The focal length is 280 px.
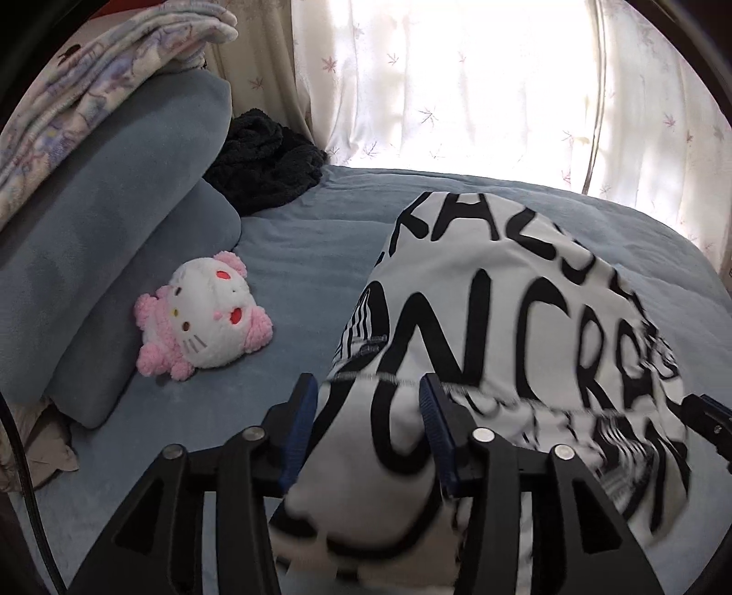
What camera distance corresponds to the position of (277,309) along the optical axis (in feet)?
1.411

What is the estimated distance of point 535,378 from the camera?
0.410 feet

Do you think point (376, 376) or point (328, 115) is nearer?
point (376, 376)

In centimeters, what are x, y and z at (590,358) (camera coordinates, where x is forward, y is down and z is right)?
(12.4, 2.8, 13.3)

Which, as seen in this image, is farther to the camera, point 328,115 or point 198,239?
point 328,115

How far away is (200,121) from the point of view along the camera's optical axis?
323mm

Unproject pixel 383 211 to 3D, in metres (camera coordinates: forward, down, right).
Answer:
(0.624, -0.229, 0.045)

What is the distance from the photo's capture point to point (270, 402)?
1.041 feet

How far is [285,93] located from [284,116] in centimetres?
11.0

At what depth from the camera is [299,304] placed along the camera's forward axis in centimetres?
43.2

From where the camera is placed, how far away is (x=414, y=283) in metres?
0.176

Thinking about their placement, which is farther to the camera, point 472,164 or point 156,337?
point 472,164

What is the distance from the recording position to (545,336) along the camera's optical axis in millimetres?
134

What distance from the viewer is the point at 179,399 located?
12.78 inches

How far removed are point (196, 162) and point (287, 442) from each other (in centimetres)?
48.7

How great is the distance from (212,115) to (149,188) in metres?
0.175

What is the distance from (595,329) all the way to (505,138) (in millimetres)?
883

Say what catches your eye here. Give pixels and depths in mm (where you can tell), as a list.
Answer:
- curtain [457,82]: 733 mm
- large white garment [526,311]
- floral blanket [92,68]
- blue bed cover [298,238]: 577 mm
